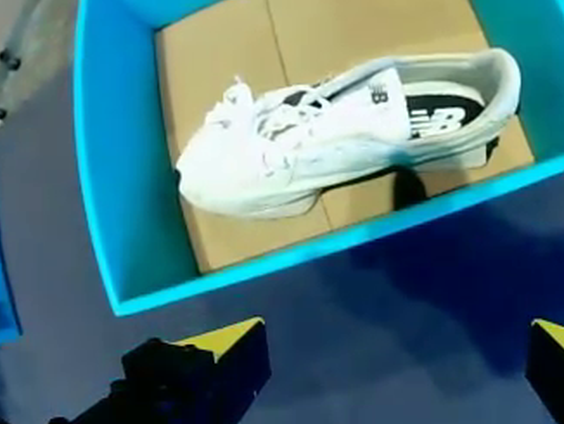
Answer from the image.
The white shoe at column 341, row 139 appears at a camera distance of 23 centimeters.
In camera coordinates, the surface at column 435, row 213 has a depth of 19 centimeters.
The z-distance from the camera to the surface at column 467, row 289 is 31 centimeters.
The camera's distance to the surface at column 243, row 227 comes out to 36 centimeters.
Relative to the camera, the surface at column 132, row 270 sits at a depth of 27 centimeters.
The surface at column 326, row 96 lies at roughly 24 centimeters from the camera.
Looking through the camera, the surface at column 461, row 89 is about 26 centimeters away.
